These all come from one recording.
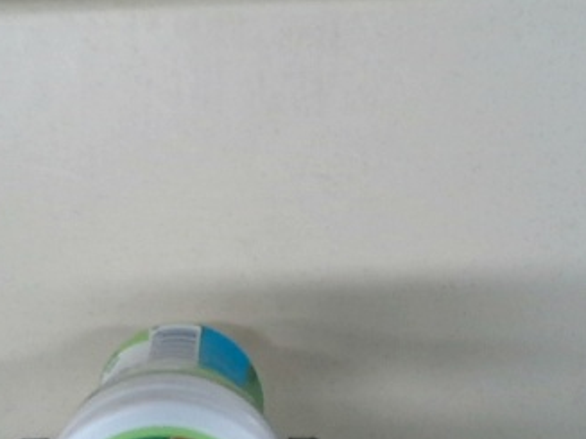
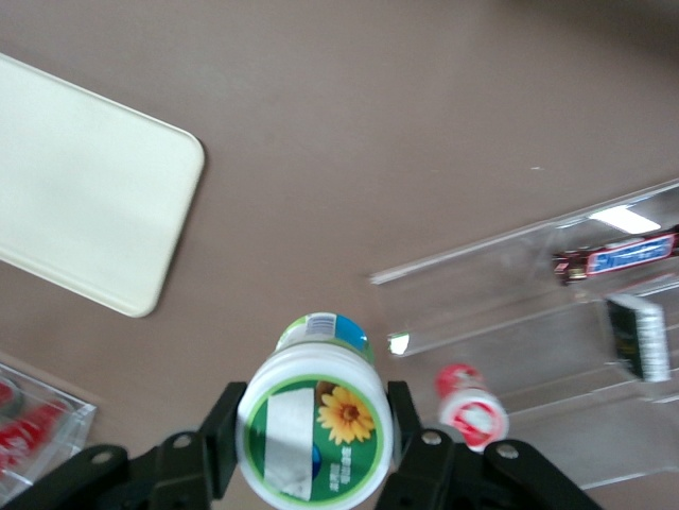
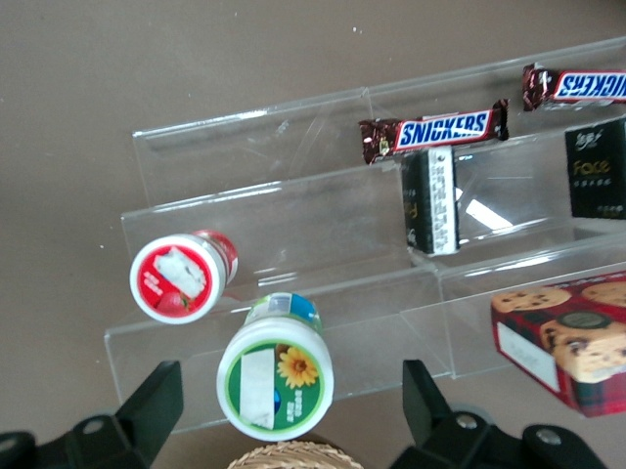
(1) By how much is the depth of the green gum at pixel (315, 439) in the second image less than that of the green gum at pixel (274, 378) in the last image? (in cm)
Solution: 3.8 centimetres
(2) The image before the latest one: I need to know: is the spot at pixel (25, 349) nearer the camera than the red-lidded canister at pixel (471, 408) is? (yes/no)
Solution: no
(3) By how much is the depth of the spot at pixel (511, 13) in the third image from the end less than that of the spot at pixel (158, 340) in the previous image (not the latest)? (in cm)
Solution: 33.4 centimetres
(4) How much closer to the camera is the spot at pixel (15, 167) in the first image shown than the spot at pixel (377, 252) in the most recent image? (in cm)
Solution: 10.1 centimetres
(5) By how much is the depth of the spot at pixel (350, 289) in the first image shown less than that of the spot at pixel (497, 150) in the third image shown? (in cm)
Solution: 9.9 centimetres
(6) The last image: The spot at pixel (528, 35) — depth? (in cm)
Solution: 39.6 centimetres
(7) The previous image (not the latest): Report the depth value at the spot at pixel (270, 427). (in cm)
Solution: 13.3 centimetres
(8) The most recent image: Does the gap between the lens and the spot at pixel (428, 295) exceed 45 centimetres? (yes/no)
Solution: no
